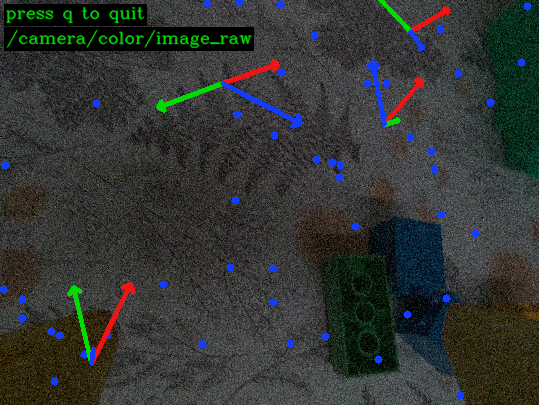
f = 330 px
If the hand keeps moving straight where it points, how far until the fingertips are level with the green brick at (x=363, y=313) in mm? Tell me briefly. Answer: About 72 millimetres along the axis.
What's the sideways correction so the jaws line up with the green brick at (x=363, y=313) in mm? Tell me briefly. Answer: Estimate: 51 millimetres right.
